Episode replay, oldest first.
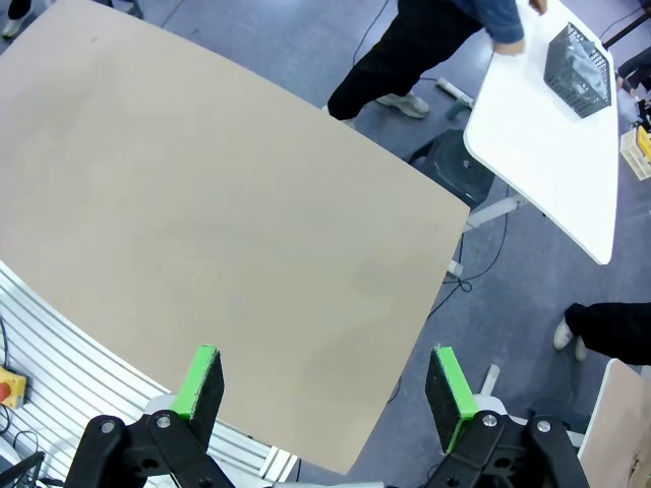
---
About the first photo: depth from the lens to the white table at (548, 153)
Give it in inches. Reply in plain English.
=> The white table at (548, 153) sits about 34.2 inches away.
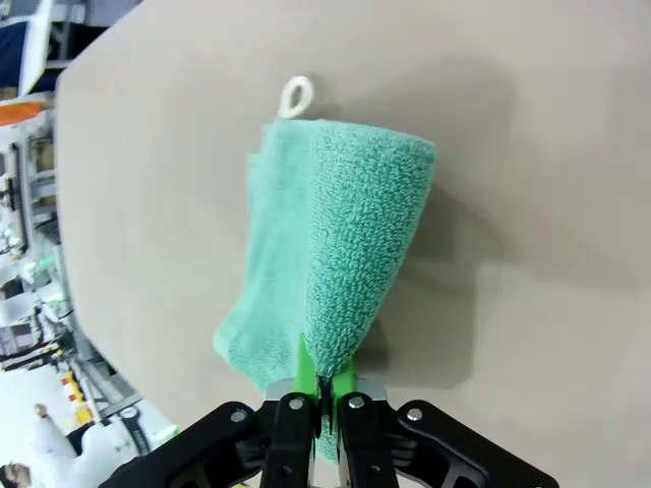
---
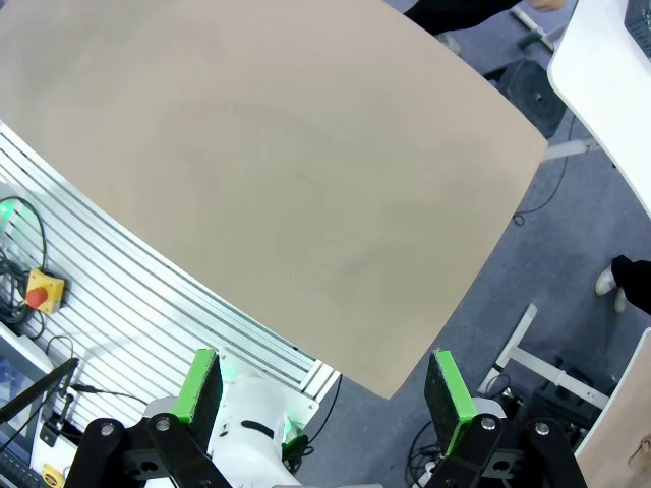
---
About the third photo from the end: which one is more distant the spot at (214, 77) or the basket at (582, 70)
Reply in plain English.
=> I'd go with the basket at (582, 70).
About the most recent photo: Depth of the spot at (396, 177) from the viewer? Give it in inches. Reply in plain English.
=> The spot at (396, 177) sits about 23.4 inches away.
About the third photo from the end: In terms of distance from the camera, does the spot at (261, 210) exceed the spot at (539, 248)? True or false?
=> False
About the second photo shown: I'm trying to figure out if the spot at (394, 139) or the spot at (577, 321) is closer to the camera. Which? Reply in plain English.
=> The spot at (394, 139) is the nearer one.
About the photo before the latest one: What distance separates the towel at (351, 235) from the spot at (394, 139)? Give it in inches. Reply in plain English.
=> Around 1.3 inches.
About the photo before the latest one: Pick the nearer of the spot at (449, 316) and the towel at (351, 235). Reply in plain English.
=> The towel at (351, 235) is nearer the lens.
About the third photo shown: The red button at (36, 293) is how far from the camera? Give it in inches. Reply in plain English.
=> Somewhere near 21.9 inches.
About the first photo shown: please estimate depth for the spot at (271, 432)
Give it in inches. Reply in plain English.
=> Looks like 22.6 inches.
